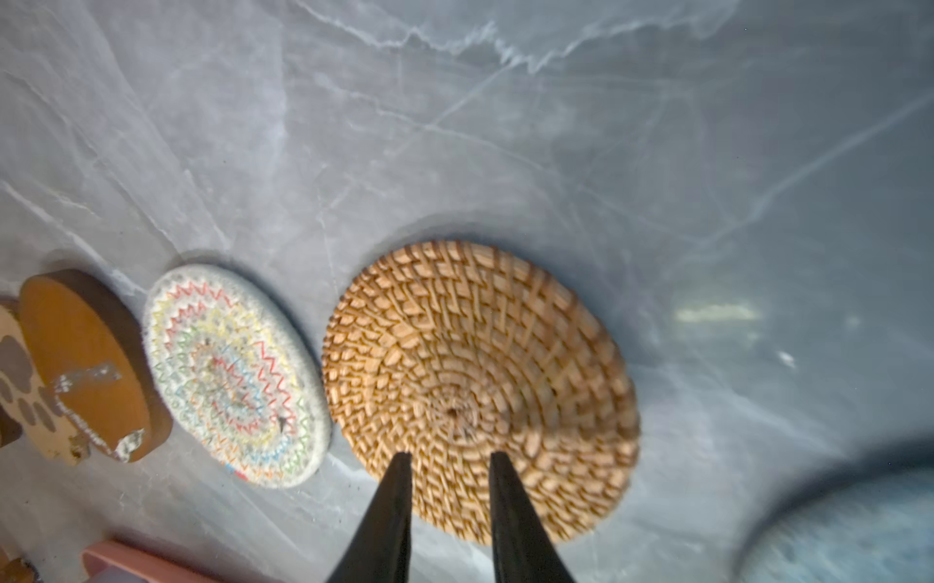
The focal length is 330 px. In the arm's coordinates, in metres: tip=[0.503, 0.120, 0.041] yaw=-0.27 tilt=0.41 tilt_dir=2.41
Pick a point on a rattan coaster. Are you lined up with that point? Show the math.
Rattan coaster: pixel (480, 363)
Going straight down, the gripper lands at: (470, 428)
Error right in the picture: about 0.003 m
Error up in the picture: about 0.024 m
Picture right, in the arm's axes = (cos(yaw), sin(yaw)) = (cos(-0.27), sin(-0.27)) = (0.964, -0.267)
Picture up, in the arm's axes = (-sin(yaw), cos(yaw)) = (0.267, 0.964)
Move = error right * picture right + error up * picture up = 0.003 * (0.964, -0.267) + 0.024 * (0.267, 0.964) = (0.009, 0.022) m
Goal = tip + move = (0.503, 0.120) + (0.009, 0.022) = (0.512, 0.142) m
Distance to move = sqrt(0.009^2 + 0.022^2) = 0.024 m
Lined up (within 0.02 m)? 0.024 >= 0.02, so no
